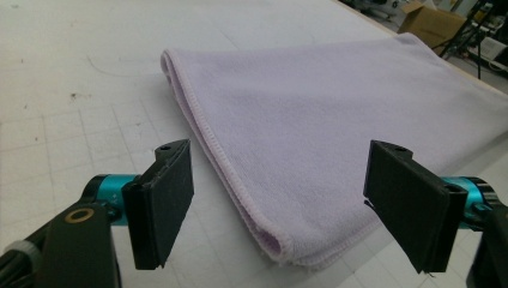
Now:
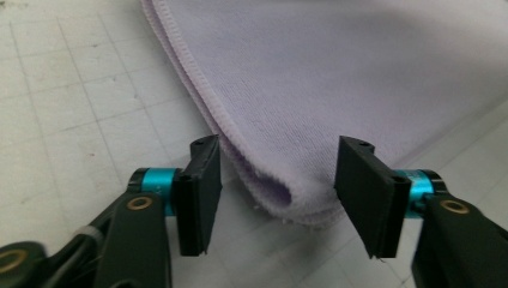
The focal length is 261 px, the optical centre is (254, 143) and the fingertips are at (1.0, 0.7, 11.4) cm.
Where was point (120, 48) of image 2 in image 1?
[156, 125]
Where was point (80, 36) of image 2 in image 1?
[127, 117]
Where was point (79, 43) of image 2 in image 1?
[127, 123]
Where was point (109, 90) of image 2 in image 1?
[148, 158]
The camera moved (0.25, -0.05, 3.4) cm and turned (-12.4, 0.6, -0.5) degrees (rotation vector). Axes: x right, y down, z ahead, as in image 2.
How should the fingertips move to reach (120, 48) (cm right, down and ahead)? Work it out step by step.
Match in image 1: (156, 125)
Lens distortion: small
Corrected for the turn = (156, 125) rotated by (12.4, -0.6, 0.5) degrees = (149, 65)
Disparity in x = 149 − 120 = 29 px
Pixels from centre = 149 − 254 = -105 px
Depth = (focal length × move right − pixels from centre × move ahead) / disparity = (261 × 0.25 − (-105) × 3.4) / 29 = (65.25 − (-357)) / 29 = 422.25 / 29 = 14.6 cm
Right of the camera = (x − centre x) × depth / focal length = (120 − 254) × 14.6 / 261 = -7.5 cm
Down from the camera = (y − centre y) × depth / focal length = (48 − 143) × 14.6 / 261 = -5.3 cm
Offset = (right, down, depth) − fingertips = (-7.5, -5.3, 14.6) − (1.0, 0.7, 11.4) = (-8.5, -6.0, 3.2) cm
If I closed now, would that point be between the fingertips? no
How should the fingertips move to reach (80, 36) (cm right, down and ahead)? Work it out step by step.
Match in image 1: (127, 117)
Lens distortion: small
Corrected for the turn = (127, 117) rotated by (12.4, -0.6, 0.5) degrees = (118, 56)
Disparity in x = 118 − 80 = 38 px
Pixels from centre = 118 − 254 = -136 px
Depth = (focal length × move right − pixels from centre × move ahead) / disparity = (261 × 0.25 − (-136) × 3.4) / 38 = (65.25 − (-462.4)) / 38 = 527.65 / 38 = 13.9 cm
Right of the camera = (x − centre x) × depth / focal length = (80 − 254) × 13.9 / 261 = -9.3 cm
Down from the camera = (y − centre y) × depth / focal length = (36 − 143) × 13.9 / 261 = -5.7 cm
Offset = (right, down, depth) − fingertips = (-9.3, -5.7, 13.9) − (1.0, 0.7, 11.4) = (-10.3, -6.4, 2.5) cm
If I closed now, would that point be between the fingertips? no
